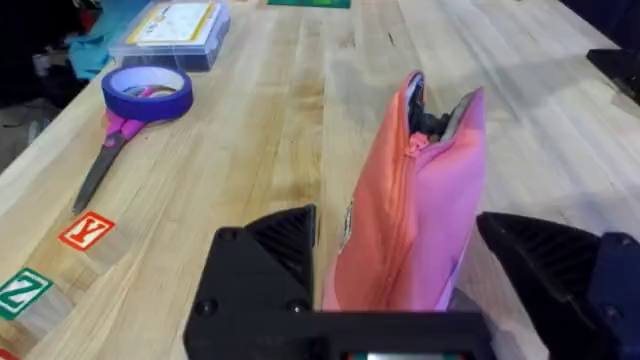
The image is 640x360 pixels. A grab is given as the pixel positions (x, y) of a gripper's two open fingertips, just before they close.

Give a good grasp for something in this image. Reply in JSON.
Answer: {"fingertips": [[63, 252], [136, 246]]}

